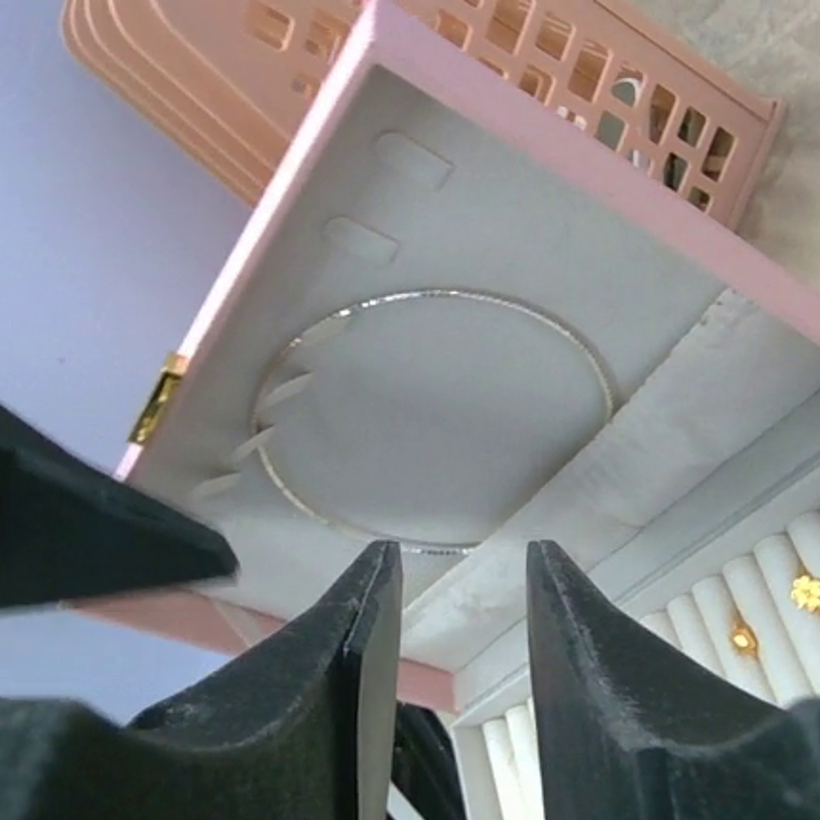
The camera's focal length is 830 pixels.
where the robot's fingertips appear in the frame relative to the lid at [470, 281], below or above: Below.
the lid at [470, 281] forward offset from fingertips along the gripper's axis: 94 mm.
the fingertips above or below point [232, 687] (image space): Above.
